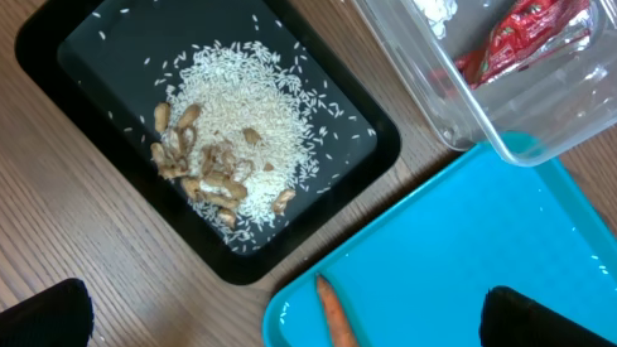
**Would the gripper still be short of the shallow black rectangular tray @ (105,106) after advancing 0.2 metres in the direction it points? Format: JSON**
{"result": true}

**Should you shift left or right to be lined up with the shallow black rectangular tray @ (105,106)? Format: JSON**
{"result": "left"}

